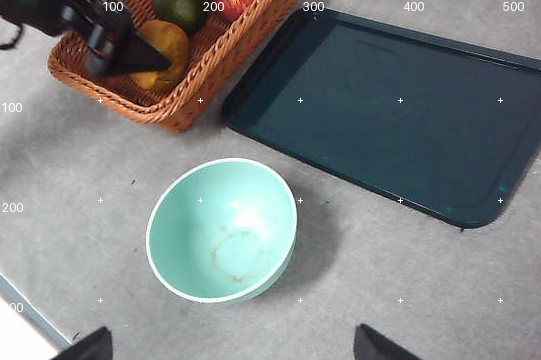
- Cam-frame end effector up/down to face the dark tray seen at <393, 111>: Up
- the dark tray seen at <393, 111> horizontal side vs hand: Right
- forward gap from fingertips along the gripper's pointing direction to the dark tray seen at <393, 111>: 300 millimeters
